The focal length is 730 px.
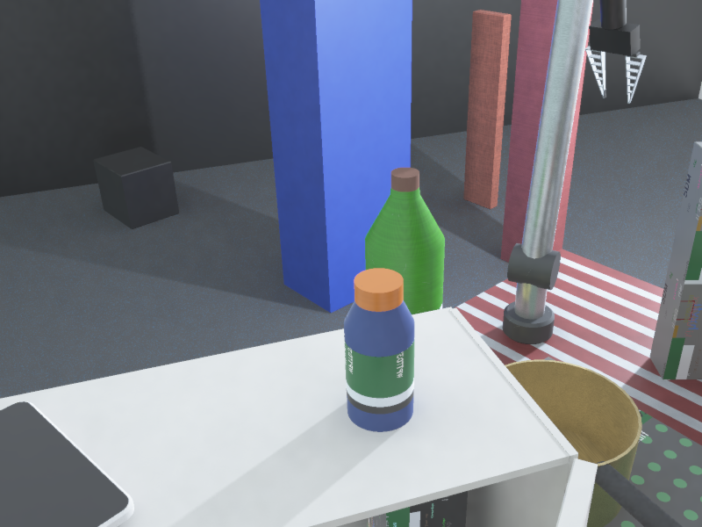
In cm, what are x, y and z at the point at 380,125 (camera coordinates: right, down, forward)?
(9.5, -44.9, 236.4)

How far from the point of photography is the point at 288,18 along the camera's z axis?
2.143 m

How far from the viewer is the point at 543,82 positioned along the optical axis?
240.5 centimetres

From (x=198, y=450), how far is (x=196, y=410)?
0.128ft

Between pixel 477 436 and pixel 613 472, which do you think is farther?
pixel 613 472

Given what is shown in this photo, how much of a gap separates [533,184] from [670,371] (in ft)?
0.975

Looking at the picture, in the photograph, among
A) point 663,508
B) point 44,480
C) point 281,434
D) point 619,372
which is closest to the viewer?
point 44,480

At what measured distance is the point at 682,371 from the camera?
36.76 inches

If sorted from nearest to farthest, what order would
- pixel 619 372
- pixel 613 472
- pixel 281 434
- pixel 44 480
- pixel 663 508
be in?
pixel 44 480 → pixel 281 434 → pixel 613 472 → pixel 663 508 → pixel 619 372

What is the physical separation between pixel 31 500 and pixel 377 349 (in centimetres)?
21.8

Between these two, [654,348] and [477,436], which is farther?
[654,348]

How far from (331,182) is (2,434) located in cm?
188.3

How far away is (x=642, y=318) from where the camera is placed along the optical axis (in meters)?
1.066

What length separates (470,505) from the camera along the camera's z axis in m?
0.628

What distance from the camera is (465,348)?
0.550 metres

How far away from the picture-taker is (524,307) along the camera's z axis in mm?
1006

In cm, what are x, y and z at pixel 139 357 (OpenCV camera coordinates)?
(-67.7, 30.0, 233.7)

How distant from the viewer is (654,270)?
271.9 centimetres

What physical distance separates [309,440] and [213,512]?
0.078 m

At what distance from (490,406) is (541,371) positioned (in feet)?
1.196

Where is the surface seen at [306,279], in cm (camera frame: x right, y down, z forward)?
(-15.6, 5.7, 257.0)

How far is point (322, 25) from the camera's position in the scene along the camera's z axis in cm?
207.2
